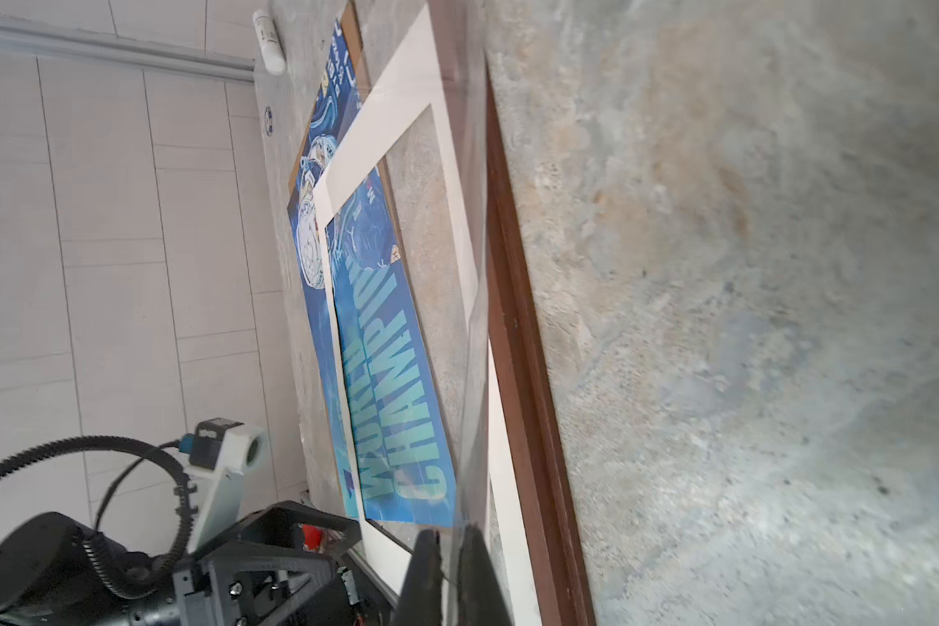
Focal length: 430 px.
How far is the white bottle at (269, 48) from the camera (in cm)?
57.8
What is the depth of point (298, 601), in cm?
31.7
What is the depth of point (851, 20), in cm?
10.5
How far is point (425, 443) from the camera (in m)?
0.327
